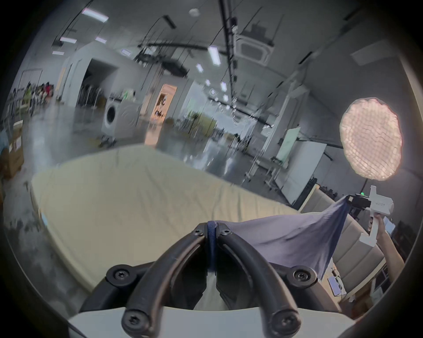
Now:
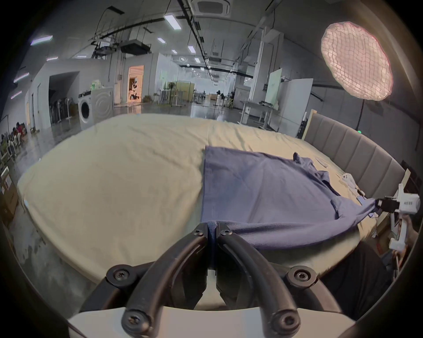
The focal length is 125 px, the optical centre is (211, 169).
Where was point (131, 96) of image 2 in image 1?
[157, 111]
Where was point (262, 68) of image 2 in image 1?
[282, 121]
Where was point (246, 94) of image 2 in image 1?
[261, 144]
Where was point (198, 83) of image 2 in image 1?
[220, 119]
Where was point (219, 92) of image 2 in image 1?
[236, 135]
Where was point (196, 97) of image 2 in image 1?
[214, 133]
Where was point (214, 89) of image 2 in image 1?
[233, 130]
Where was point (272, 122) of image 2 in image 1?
[278, 178]
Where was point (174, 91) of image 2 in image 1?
[196, 123]
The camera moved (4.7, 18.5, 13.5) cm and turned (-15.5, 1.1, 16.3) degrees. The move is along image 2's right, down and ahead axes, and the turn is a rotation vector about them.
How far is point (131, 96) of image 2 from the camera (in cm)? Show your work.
Same point in image 1: (157, 111)
Lens distortion: too large to triangulate
Depth ~ 547.2 cm
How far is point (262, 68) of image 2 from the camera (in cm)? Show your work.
Same point in image 1: (282, 121)
Lens distortion: too large to triangulate
Depth ~ 437.9 cm
